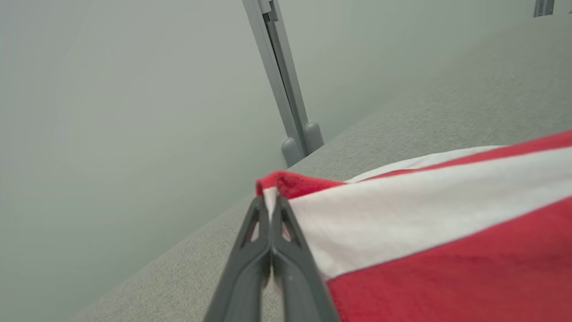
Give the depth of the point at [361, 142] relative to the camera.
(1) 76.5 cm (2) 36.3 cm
(2)
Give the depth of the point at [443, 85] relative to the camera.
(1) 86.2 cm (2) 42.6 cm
(2)
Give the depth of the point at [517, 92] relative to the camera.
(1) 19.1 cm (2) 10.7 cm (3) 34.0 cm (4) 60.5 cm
(3)
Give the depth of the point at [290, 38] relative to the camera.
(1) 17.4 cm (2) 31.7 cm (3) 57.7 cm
(3)
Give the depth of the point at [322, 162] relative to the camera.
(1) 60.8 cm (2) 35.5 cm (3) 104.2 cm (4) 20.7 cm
(2)
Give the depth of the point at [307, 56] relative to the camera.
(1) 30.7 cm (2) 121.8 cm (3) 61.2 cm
(3)
